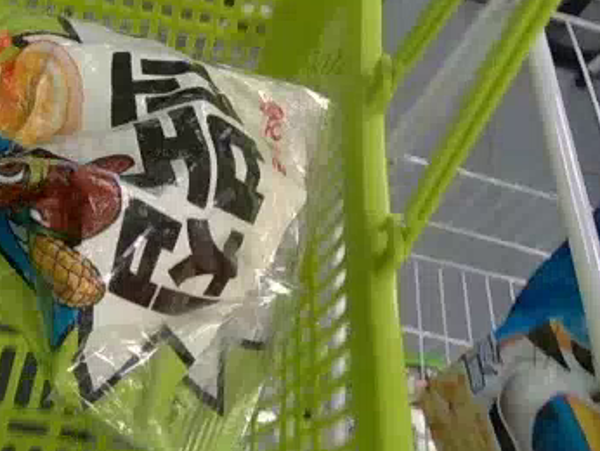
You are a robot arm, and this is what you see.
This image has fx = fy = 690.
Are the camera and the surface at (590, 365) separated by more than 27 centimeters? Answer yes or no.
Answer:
yes
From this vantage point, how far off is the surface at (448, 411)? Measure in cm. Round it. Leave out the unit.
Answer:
54
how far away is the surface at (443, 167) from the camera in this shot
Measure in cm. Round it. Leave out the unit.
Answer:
21
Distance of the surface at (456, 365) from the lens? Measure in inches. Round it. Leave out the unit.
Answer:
22
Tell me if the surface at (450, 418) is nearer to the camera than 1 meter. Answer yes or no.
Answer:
yes
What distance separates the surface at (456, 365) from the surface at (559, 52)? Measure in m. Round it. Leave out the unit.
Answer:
1.80
